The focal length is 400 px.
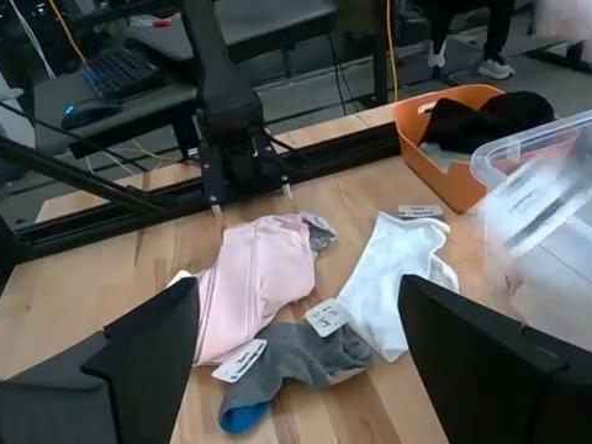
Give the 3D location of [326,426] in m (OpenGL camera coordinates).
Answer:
(0.023, -0.160, -0.315)

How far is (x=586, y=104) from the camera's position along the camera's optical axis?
2343 millimetres

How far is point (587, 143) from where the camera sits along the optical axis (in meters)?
0.35

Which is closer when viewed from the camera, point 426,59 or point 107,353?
point 107,353

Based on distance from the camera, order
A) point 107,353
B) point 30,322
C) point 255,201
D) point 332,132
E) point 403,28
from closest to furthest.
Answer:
point 107,353 < point 30,322 < point 255,201 < point 332,132 < point 403,28

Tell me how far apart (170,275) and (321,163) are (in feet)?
0.91

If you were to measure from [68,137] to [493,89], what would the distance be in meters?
0.75

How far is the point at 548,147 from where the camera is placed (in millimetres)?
336

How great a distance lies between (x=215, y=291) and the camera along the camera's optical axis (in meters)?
0.41

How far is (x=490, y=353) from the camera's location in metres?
0.07

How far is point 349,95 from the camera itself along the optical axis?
2.93 meters

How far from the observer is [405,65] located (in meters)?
3.21

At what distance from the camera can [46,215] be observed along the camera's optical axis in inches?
24.88

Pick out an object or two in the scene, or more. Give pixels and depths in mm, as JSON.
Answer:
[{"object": "black cloth", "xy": [482, 114], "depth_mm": 503}]

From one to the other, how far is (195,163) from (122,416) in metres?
0.68

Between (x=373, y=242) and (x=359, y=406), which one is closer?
(x=359, y=406)

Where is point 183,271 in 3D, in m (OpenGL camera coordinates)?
(-0.137, -0.060, -0.476)

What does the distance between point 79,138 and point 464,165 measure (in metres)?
0.70
